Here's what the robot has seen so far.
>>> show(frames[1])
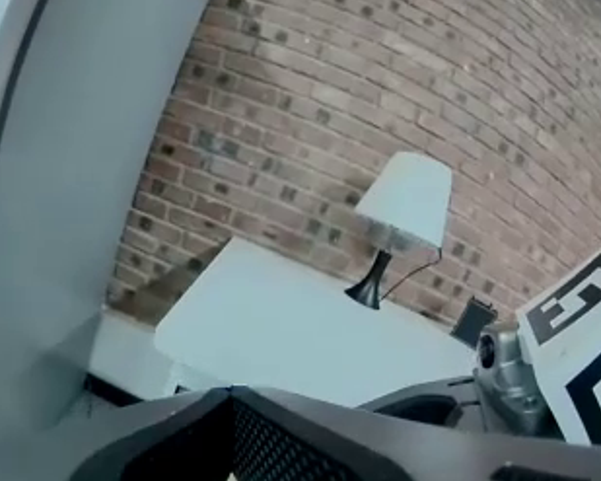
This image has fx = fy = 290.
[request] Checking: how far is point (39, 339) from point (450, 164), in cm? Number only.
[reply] 115.1
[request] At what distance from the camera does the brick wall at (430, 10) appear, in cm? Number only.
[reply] 77.7
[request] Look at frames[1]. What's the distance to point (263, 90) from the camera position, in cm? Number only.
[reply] 76.1
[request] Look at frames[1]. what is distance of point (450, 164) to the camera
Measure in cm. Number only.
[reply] 86.7
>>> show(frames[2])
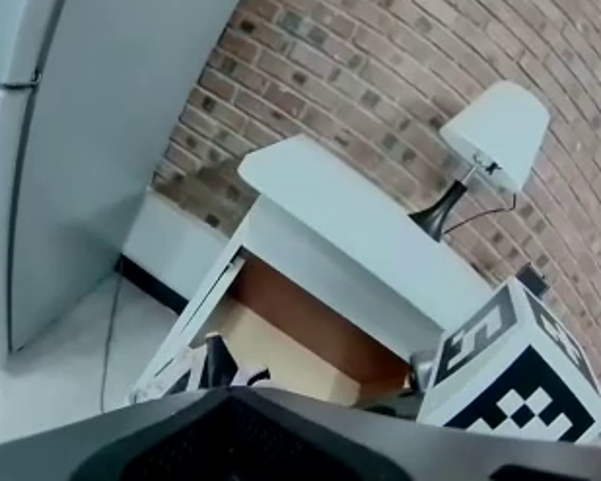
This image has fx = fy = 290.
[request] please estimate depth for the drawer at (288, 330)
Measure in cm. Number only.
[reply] 42.8
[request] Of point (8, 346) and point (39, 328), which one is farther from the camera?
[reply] point (39, 328)
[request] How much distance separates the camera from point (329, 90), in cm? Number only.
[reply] 72.8
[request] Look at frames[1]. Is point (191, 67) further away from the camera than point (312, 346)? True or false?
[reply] True
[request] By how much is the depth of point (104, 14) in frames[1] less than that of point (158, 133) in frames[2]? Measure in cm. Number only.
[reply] 33.4
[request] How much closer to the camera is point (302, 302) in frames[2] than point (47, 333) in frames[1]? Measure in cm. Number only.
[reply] 7.3
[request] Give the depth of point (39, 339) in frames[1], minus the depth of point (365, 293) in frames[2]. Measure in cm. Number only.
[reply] 12.6
